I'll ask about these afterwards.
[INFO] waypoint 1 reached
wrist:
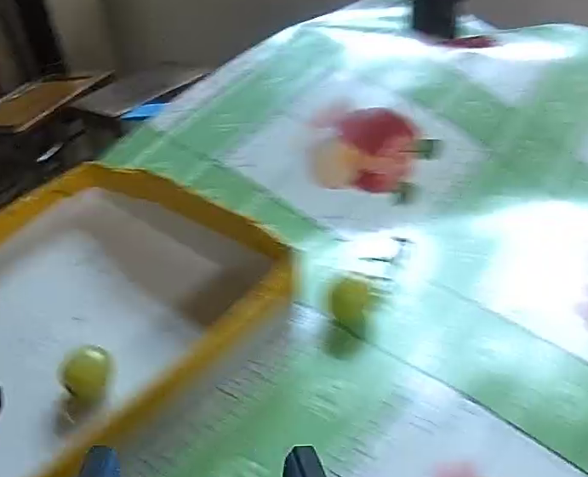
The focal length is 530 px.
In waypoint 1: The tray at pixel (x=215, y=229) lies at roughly 28cm from the camera.
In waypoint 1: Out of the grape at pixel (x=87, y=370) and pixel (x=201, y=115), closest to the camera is the grape at pixel (x=87, y=370).
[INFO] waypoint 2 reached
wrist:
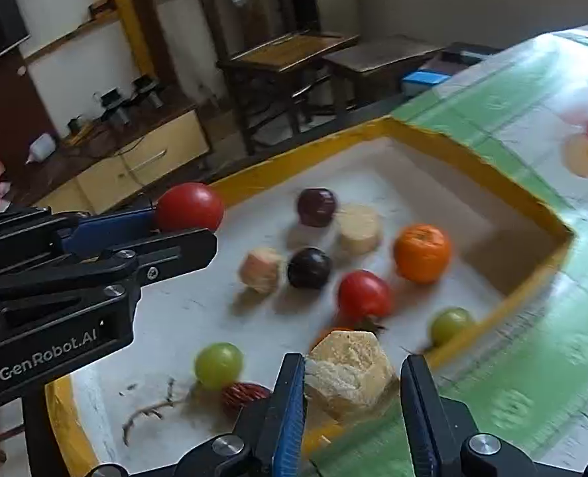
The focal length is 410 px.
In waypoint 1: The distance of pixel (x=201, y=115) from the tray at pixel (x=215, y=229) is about 16cm.
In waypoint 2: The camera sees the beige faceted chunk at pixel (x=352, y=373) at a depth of 11cm.
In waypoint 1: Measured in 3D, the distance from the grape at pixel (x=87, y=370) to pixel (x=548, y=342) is 23cm.
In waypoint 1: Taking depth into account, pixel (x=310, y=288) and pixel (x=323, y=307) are 2cm apart.
